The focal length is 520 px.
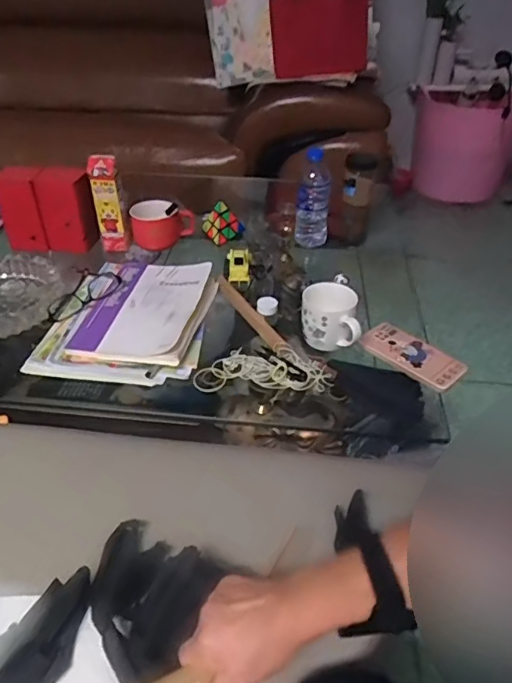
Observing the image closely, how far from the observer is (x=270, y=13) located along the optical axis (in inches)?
76.13

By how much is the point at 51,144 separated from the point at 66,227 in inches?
48.09

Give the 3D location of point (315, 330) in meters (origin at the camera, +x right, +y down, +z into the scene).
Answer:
(0.089, -0.016, 0.780)

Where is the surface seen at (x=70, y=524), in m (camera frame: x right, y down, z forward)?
(-0.289, 0.285, 0.806)

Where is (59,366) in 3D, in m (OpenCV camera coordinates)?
(-0.286, 0.037, 0.752)

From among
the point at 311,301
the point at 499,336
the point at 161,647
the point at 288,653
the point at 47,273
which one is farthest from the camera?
the point at 499,336

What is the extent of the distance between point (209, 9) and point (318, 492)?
2.08 m

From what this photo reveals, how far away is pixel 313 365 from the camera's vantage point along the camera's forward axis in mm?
776

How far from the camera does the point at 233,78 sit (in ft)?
6.99

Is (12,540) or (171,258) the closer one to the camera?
(12,540)

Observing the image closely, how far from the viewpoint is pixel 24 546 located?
0.79m

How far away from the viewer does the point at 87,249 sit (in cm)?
109.4

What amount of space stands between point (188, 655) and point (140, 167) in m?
1.73

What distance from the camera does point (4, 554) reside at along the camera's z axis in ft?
2.59

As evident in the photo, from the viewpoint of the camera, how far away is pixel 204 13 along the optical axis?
205.9cm

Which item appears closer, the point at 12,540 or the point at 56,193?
the point at 12,540

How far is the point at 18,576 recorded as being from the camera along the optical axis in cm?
78.6

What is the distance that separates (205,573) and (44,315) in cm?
50.7

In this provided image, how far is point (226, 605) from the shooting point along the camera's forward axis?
0.42 meters

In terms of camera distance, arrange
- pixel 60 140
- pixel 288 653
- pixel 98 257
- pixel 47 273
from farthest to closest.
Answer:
pixel 60 140, pixel 98 257, pixel 47 273, pixel 288 653

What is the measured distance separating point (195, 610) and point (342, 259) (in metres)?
1.49

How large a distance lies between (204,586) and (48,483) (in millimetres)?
398

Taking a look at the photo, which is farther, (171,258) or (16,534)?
(171,258)
